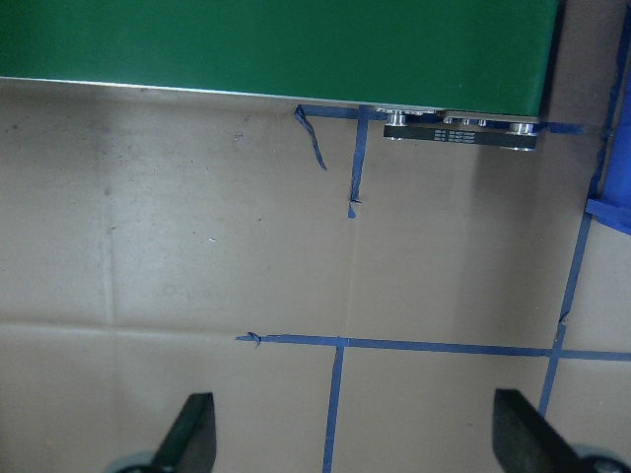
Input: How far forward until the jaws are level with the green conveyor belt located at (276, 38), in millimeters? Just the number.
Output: 214
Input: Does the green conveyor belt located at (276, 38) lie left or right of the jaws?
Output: left
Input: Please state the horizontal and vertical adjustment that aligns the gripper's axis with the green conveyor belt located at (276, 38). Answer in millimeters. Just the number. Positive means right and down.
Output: [-44, -187]
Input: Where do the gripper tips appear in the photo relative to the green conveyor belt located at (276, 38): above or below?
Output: below
